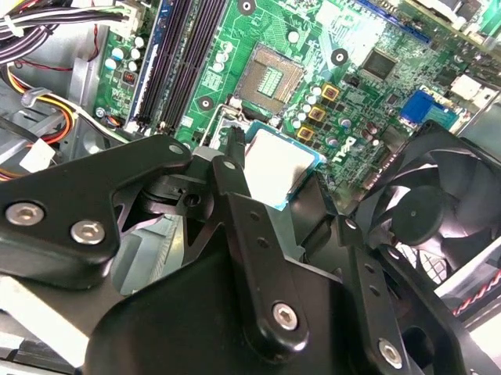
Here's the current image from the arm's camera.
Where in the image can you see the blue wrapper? No blue wrapper in view, so I can't say.
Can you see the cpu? yes
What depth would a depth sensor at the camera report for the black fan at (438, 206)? around 16.8 cm
